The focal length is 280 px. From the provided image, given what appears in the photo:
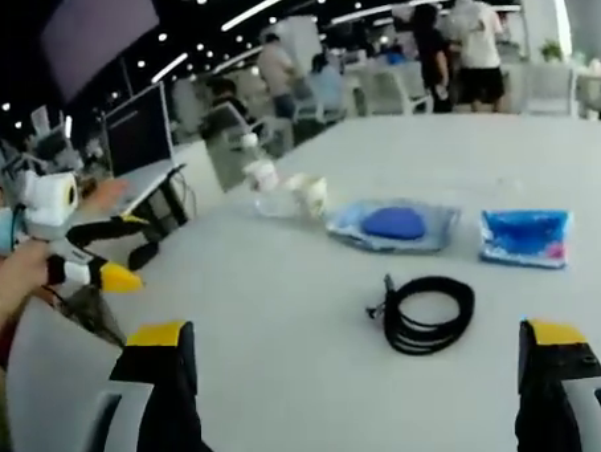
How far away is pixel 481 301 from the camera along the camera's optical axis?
26.5 centimetres

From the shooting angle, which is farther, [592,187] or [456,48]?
[456,48]

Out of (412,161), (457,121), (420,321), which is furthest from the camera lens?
(457,121)

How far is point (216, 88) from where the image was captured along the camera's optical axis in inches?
106.05

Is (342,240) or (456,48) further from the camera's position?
(456,48)

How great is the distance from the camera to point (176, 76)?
4867mm

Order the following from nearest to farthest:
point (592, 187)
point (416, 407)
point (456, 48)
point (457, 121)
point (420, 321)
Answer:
point (416, 407)
point (420, 321)
point (592, 187)
point (457, 121)
point (456, 48)

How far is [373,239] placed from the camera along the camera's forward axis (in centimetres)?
42.3

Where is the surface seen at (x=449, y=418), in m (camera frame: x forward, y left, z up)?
(0.179, -0.118, -0.175)

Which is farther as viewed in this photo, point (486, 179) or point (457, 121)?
point (457, 121)

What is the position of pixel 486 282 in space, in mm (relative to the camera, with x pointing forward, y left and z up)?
(282, -221, -75)

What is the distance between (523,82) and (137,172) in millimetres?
2295

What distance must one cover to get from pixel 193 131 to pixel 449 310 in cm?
615.0

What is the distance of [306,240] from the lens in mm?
493

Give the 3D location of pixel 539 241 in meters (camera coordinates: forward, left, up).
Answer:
(0.272, -0.311, -0.029)

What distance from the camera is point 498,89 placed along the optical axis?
1.944 meters

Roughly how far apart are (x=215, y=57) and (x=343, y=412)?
6.189m

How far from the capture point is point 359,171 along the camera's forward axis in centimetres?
67.8

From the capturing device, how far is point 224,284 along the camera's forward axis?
0.454 metres

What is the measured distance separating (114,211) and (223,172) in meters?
2.690

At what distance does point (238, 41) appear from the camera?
4.785 meters

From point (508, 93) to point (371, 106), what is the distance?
145.8 cm

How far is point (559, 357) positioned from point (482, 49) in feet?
9.015
